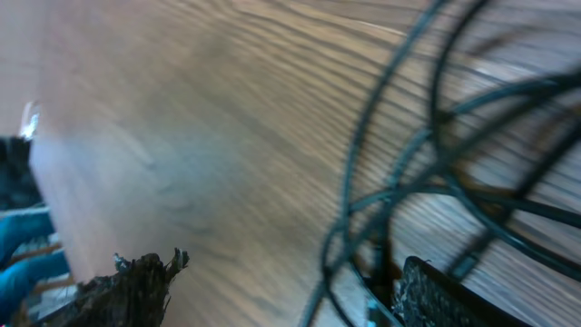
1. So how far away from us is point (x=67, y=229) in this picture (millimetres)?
449 millimetres.
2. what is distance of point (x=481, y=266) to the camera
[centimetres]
11.4 centimetres.
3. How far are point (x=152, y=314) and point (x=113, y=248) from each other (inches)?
12.1 inches.
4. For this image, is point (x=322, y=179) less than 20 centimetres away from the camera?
Yes.
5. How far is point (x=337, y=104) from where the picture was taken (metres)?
0.155 metres.
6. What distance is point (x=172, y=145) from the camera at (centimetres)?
25.6 centimetres.
